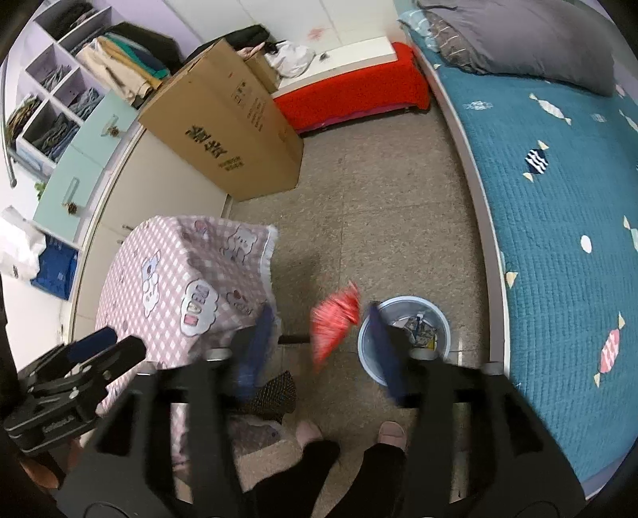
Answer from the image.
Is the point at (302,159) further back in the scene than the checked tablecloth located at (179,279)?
yes
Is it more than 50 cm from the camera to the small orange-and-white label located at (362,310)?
I can't see the small orange-and-white label here.
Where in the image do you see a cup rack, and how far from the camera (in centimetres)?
I can't find the cup rack in this picture.
